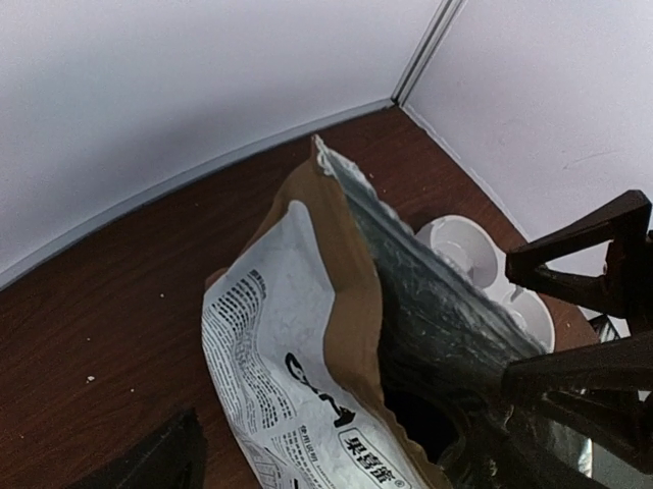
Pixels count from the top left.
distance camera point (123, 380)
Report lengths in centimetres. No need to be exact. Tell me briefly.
Relative to the camera, point (123, 380) sits at a depth of 33 cm.
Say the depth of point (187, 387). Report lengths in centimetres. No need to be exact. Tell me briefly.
Point (187, 387) is at a depth of 35 cm.
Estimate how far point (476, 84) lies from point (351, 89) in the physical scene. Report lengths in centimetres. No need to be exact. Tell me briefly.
From point (351, 89) to point (476, 84) it is 26 cm.
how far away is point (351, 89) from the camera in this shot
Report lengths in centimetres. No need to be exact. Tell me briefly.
The estimated depth of point (351, 89) from the camera is 62 cm.
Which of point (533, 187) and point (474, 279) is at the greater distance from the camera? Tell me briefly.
Between point (533, 187) and point (474, 279), the object deeper in the scene is point (533, 187).
